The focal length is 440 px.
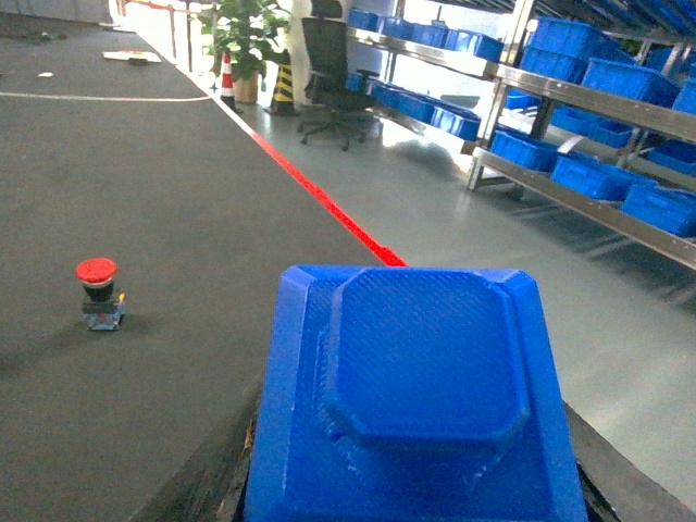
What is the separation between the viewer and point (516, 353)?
6.5cm

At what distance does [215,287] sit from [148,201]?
306 millimetres

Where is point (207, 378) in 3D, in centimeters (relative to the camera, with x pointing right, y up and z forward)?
(-15.8, -11.3, 46.2)

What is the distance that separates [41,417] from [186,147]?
78.5 centimetres

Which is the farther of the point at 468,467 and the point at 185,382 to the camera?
the point at 185,382

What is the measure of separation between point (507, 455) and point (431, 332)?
0.021 meters

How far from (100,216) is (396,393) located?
0.793 m

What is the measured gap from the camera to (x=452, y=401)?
0.198 ft

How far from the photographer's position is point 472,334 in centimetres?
6.6

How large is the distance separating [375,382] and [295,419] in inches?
0.53

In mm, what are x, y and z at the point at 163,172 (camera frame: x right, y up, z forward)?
(-402, 208, 912)

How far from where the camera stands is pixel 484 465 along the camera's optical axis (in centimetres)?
6.2

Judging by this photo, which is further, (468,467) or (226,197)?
(226,197)

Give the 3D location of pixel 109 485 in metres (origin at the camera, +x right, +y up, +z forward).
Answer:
(-0.201, -0.174, 0.355)

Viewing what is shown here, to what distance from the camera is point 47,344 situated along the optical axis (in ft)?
1.528

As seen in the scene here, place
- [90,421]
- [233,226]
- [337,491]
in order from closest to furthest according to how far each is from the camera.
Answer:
[337,491] < [90,421] < [233,226]

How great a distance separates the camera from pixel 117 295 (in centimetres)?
49.2

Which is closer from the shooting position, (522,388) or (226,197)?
(522,388)

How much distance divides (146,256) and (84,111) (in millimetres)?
761

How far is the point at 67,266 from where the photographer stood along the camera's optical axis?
0.584m

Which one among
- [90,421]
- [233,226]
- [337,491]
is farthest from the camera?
[233,226]

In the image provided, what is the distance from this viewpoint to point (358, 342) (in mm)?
63

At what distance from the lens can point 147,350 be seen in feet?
1.578
